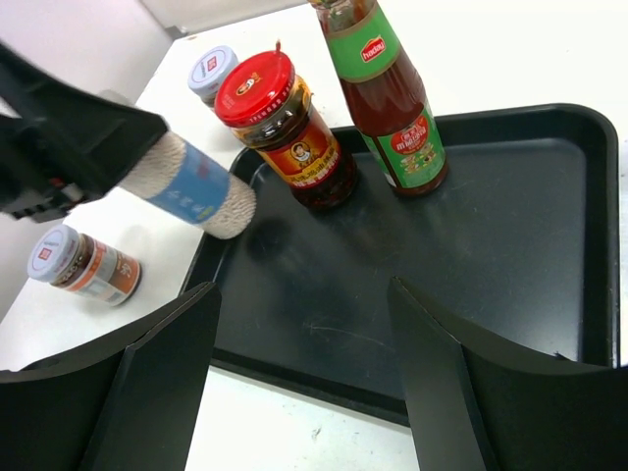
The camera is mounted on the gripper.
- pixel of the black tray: (530,246)
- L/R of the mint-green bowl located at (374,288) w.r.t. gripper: no mint-green bowl visible
